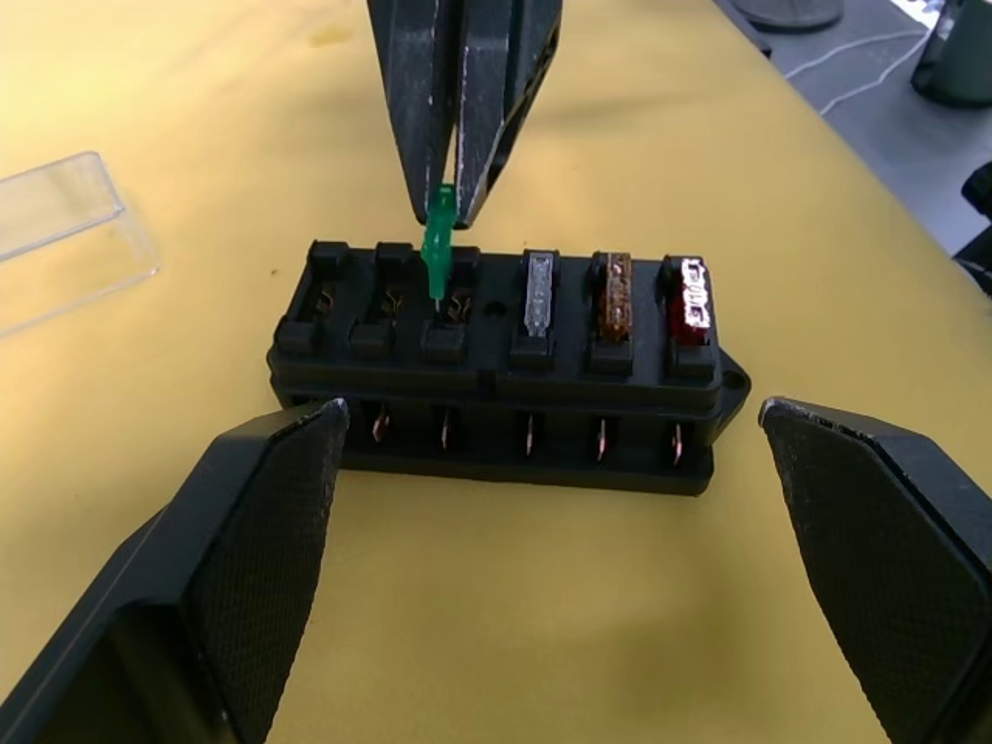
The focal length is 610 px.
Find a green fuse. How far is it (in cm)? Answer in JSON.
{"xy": [436, 251], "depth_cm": 12.6}
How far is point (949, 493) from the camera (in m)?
0.065
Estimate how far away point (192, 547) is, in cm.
5.9
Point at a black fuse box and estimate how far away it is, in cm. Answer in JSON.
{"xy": [574, 386], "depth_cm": 12.3}
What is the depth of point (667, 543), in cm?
12.8
